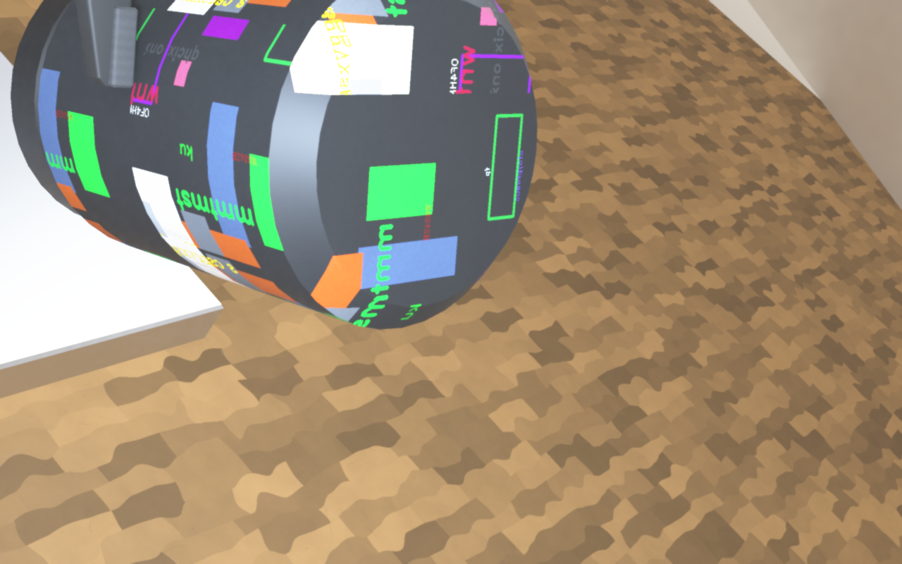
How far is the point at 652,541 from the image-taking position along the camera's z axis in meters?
2.070

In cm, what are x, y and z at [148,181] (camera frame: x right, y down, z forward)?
(-6.1, -2.0, 26.5)

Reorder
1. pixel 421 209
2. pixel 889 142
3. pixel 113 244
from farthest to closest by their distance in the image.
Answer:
pixel 889 142 > pixel 113 244 > pixel 421 209

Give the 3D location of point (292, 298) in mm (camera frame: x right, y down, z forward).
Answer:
(-31, 3, 259)

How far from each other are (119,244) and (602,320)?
1.836 meters

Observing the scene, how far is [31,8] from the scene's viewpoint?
2.195m

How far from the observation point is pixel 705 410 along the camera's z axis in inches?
98.30

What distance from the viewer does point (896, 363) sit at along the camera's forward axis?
3258mm

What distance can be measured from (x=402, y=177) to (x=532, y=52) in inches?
127.59

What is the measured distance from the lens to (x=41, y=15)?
11.82 inches

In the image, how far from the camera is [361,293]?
25.0cm

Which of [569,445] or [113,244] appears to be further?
[569,445]

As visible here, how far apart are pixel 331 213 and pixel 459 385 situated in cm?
185.6

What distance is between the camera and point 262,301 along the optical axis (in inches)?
76.95

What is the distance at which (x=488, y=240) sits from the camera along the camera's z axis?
0.272m

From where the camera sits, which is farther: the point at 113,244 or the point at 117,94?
the point at 113,244

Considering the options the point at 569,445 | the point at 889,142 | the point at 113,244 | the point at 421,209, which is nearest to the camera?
the point at 421,209

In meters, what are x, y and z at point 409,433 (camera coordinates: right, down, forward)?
(-0.060, 0.221, 1.920)

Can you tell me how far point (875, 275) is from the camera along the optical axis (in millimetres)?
3677

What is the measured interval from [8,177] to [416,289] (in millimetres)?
554

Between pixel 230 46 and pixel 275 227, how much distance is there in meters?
0.036

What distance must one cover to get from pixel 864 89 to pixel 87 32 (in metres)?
4.695
